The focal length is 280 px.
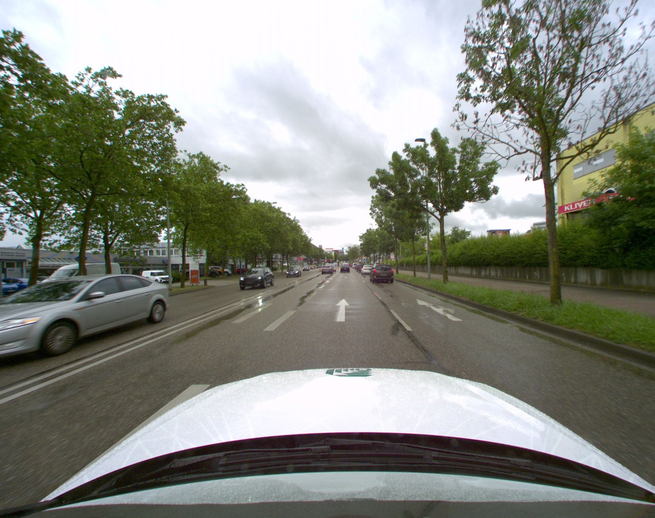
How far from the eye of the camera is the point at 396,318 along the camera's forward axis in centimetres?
778

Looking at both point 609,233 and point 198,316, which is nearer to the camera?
point 198,316

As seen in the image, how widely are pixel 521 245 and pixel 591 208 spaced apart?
6389mm

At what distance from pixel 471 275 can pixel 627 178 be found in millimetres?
15527

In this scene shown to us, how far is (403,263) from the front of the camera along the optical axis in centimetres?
5493

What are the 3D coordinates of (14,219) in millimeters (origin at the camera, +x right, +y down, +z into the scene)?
(-20111, -2539, 19452)

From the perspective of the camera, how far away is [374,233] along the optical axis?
4930cm

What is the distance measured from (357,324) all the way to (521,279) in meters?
15.7

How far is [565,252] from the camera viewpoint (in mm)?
13420

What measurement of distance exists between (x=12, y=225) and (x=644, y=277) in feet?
114

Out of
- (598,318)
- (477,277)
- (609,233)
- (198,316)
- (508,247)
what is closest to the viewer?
(598,318)

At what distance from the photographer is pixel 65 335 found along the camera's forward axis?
585 centimetres

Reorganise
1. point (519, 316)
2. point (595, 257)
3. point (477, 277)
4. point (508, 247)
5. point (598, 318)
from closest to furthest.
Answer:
point (598, 318), point (519, 316), point (595, 257), point (508, 247), point (477, 277)

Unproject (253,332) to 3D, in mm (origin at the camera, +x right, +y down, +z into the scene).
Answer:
(-1732, 1703, 6722)

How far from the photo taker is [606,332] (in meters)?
5.00

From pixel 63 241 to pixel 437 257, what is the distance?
35319mm

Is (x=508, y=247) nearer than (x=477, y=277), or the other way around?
(x=508, y=247)

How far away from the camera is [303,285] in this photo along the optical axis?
21.6 meters

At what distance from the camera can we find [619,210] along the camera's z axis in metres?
9.23

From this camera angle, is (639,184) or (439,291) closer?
(639,184)

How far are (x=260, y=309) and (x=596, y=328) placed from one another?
9.10 metres

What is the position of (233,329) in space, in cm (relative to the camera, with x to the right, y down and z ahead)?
(-228, 171, 701)

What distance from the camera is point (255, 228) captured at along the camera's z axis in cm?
4165
